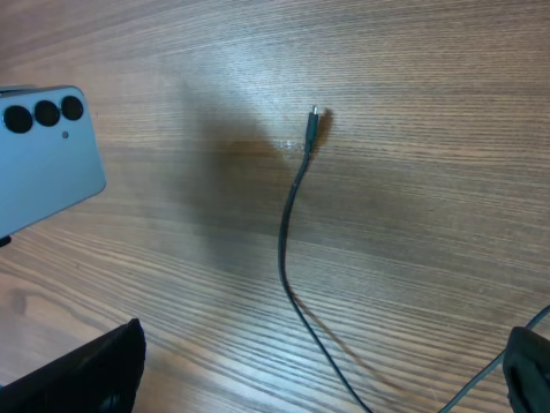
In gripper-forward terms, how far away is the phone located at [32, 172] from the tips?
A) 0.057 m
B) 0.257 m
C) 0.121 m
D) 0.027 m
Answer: C)
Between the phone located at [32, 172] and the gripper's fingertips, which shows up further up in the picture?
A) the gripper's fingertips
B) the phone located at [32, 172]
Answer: B)
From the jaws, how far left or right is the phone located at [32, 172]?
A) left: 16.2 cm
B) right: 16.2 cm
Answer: A)
